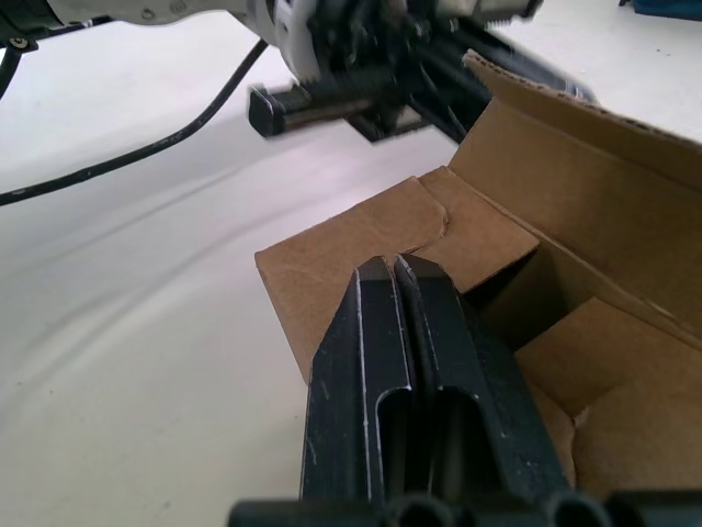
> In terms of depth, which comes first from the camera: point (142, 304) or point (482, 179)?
point (482, 179)
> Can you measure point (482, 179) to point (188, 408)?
roughly 5.2 inches
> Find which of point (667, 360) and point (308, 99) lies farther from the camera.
point (308, 99)
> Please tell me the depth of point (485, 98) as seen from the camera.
roughly 4.8 inches
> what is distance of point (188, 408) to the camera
roughly 6.4 inches
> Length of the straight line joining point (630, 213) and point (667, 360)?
roughly 1.1 inches
